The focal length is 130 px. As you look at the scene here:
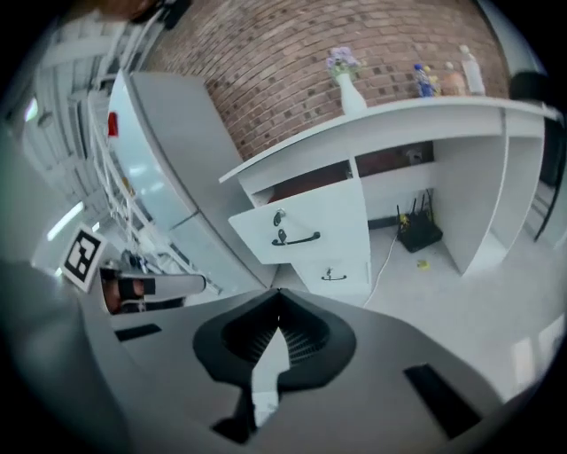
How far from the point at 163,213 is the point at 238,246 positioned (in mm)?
466

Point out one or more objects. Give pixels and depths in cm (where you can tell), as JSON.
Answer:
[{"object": "white vase", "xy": [352, 98]}, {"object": "dark curved handle", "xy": [316, 235], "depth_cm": 25.9}, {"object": "red brick wall", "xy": [292, 54]}]

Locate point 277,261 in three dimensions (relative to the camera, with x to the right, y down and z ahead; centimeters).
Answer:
(-1.2, 9.9, 36.6)

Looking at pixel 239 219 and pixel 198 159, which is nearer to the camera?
pixel 239 219

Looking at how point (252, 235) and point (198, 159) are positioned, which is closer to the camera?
point (252, 235)

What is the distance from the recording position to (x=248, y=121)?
0.744 metres

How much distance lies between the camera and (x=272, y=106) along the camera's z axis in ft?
2.145

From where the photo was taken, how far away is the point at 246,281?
2.493 ft

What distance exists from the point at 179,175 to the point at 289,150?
0.493 m

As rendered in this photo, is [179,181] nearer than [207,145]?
Yes

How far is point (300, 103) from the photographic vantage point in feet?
1.973

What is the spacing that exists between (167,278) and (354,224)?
0.948 ft

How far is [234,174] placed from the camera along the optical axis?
0.326 meters

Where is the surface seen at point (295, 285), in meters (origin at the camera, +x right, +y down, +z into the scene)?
(0.086, 0.382, 0.807)

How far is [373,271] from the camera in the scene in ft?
2.106

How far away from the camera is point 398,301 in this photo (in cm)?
45.8

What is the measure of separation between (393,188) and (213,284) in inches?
59.68

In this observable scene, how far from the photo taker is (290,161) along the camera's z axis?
0.320m
